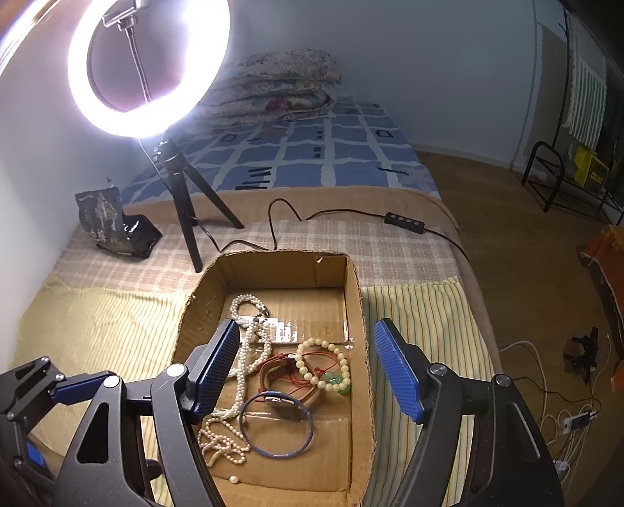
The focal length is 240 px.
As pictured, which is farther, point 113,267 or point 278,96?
point 278,96

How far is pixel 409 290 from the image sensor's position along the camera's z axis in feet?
0.94

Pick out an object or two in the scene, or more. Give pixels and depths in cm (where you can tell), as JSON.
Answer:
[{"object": "shallow cardboard box", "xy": [361, 351], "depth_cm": 20.0}, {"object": "pale bead bracelet", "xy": [324, 365]}, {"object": "ring light", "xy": [148, 70]}]

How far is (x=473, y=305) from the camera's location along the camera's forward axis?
10.72 inches

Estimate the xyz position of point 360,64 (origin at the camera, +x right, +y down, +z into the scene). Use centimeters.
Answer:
(30.3, -111.0, 101.3)

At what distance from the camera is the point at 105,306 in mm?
304

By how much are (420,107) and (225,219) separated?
4.665 ft

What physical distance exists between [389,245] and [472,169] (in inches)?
55.03

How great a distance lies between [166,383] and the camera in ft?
0.21

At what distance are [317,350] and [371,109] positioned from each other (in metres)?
1.19

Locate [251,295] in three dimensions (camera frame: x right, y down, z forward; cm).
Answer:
(-6.8, 4.5, 29.0)

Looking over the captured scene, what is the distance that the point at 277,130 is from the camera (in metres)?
0.81

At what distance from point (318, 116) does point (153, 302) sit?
951 mm

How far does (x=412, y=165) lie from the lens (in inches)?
22.40

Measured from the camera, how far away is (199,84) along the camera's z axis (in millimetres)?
194

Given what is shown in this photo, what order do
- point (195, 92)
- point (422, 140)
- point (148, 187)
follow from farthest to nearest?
point (422, 140)
point (148, 187)
point (195, 92)

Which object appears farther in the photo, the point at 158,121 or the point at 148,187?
the point at 148,187

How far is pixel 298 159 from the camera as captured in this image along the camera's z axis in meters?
0.61
